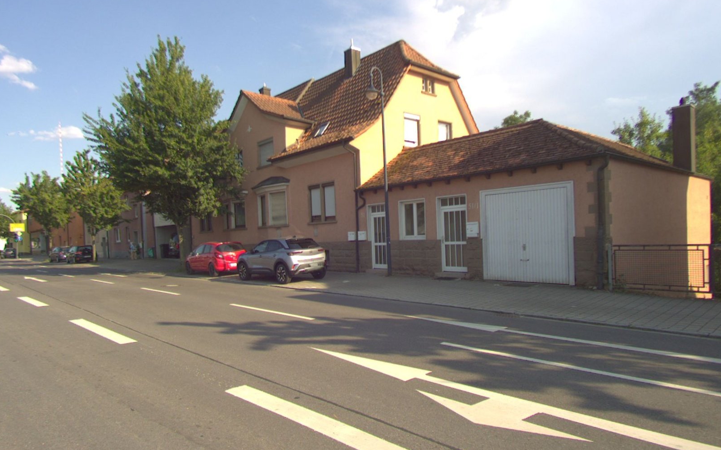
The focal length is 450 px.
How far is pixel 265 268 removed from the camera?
15550 millimetres

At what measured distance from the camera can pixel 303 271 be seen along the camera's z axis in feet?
49.2

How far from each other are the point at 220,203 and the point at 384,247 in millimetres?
12571

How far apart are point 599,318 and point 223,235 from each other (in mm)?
20946

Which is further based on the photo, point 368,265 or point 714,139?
point 714,139

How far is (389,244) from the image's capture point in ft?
50.3

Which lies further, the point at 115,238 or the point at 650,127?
the point at 115,238

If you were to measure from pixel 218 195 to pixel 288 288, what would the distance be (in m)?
10.0

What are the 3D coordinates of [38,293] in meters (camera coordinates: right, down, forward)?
(-10.58, 2.19, 14.10)

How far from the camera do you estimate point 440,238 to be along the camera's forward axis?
14.5 metres

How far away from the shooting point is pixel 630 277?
11.8 meters

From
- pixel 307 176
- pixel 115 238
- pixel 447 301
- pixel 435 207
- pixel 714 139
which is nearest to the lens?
pixel 447 301

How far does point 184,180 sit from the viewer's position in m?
20.1

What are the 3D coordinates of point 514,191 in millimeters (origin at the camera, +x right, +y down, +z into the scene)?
(4193, -893, 12564)

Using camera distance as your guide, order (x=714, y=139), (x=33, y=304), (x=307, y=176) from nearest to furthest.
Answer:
(x=33, y=304)
(x=307, y=176)
(x=714, y=139)

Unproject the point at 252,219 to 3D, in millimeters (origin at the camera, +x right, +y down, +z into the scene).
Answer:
(-5565, -272, 22810)

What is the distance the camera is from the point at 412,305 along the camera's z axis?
9963 millimetres

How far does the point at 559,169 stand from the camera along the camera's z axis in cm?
1171

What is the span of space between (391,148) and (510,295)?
9064 millimetres

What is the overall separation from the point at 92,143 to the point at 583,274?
2138cm

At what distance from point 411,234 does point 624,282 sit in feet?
22.8

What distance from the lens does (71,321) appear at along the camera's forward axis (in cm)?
847

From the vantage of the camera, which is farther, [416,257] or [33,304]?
[416,257]
